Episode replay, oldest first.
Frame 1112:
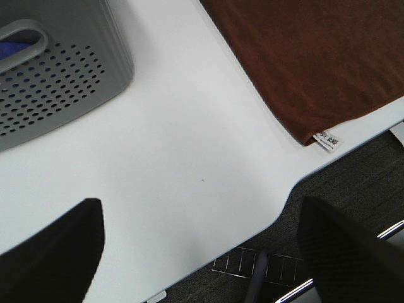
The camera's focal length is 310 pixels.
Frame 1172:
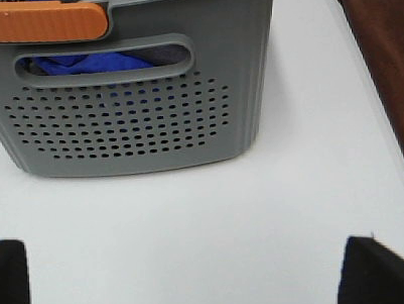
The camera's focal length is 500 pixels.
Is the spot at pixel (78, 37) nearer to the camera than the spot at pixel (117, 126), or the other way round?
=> spot at pixel (78, 37)
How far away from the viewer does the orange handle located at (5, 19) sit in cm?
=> 29.4
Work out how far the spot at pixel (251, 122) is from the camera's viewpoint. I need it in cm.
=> 42.8
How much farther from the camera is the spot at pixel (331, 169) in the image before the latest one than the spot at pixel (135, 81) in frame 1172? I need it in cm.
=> 79.7
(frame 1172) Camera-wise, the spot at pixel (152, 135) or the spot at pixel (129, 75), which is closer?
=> spot at pixel (129, 75)
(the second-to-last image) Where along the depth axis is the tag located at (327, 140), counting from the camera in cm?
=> 35.0
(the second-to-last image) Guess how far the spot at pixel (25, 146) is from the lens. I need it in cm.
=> 37.4
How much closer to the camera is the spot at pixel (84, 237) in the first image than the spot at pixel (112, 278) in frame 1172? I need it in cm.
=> 29.1
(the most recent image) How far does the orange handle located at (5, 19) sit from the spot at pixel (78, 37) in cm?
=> 4.3
